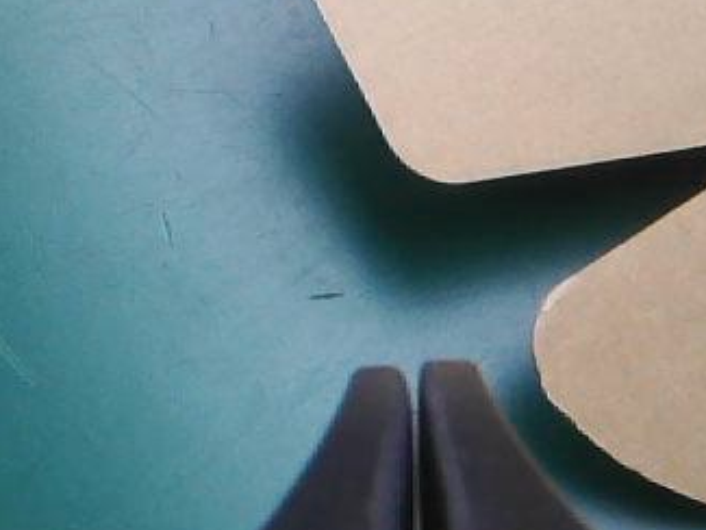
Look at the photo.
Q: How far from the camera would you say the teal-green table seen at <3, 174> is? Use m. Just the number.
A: 0.32
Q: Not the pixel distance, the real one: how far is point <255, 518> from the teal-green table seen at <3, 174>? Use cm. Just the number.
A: 13
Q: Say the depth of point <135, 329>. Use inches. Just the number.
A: 12
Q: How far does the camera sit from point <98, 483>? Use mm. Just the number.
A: 297
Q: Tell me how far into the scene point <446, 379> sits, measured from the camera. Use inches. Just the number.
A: 4
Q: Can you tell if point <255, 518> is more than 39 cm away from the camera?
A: nope
